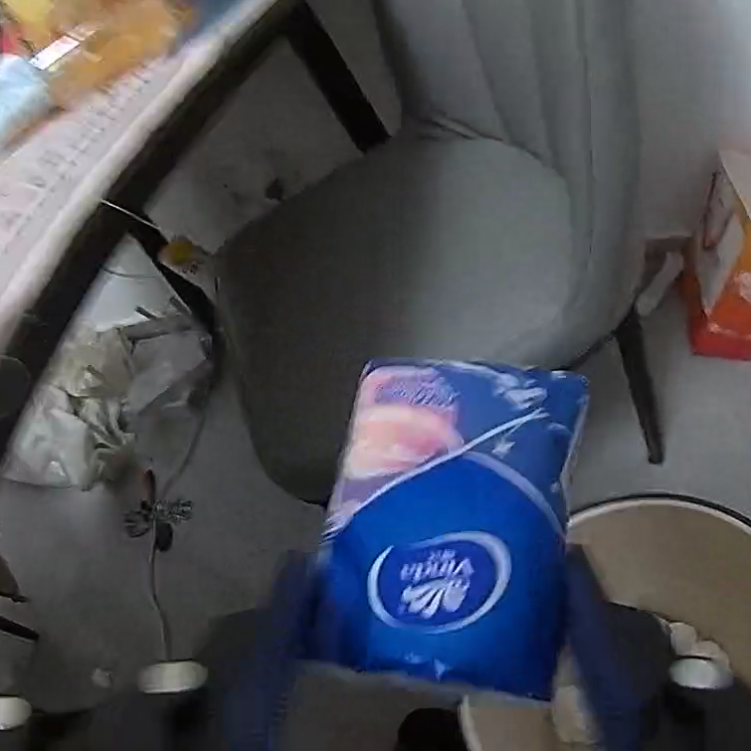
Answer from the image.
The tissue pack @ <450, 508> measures 48mm across.
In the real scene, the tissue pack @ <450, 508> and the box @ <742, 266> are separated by 783mm, point to point.
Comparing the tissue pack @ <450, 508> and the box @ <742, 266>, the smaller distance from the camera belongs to the tissue pack.
